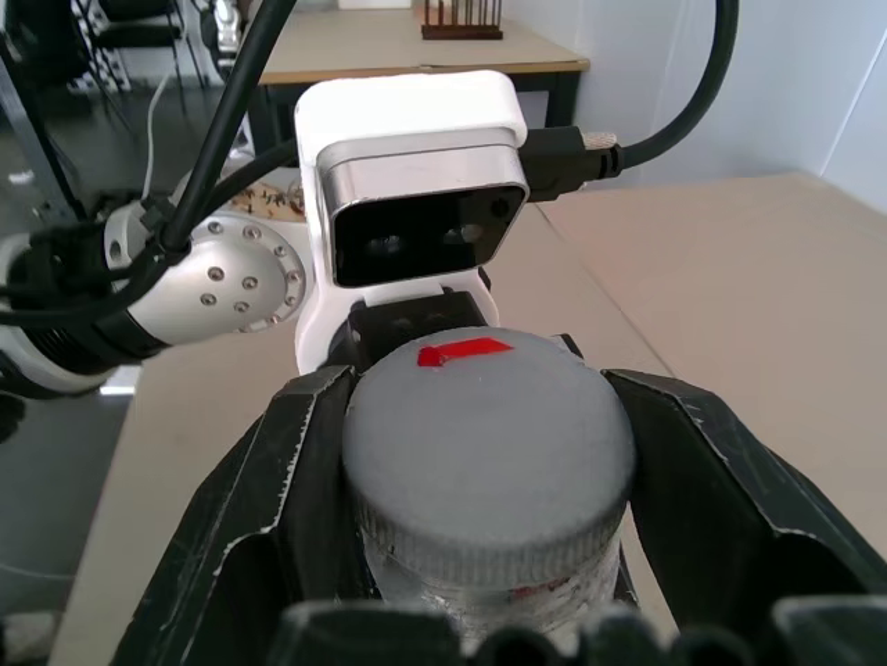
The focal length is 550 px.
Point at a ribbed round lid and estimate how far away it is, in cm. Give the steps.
Pixel: (485, 444)
Opposite edges: (344, 457), (634, 457)
Size in pixels = 634 - 344 = 290 px
True size ≈ 4.4 cm
Depth = focal length · true size / size in pixels = 550 · 4.4 / 290 = 8.3 cm
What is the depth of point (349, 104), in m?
0.108
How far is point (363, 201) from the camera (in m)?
0.106
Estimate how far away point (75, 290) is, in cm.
20.7
